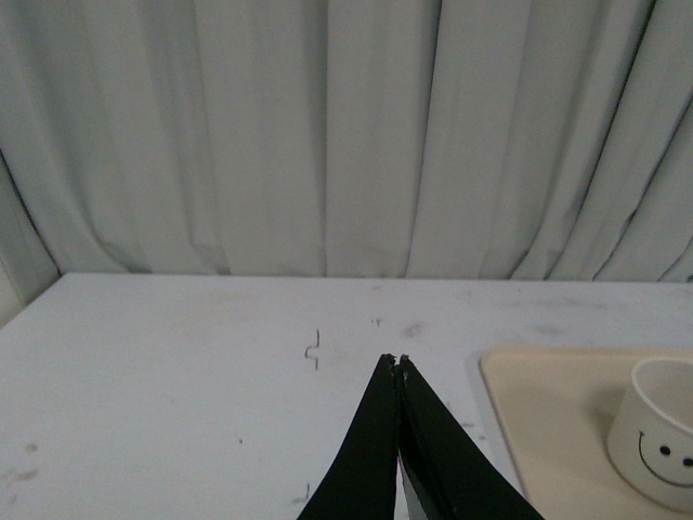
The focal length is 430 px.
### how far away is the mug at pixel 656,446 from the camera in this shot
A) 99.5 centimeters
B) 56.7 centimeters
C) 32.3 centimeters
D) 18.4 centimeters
C

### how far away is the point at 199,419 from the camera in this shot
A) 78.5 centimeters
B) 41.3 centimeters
B

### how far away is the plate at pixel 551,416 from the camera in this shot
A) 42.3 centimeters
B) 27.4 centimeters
A

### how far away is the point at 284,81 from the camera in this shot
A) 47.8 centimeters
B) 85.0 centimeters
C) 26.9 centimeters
A

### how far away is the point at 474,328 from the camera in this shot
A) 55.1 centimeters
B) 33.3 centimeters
A

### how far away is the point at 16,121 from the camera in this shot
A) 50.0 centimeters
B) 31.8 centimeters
A

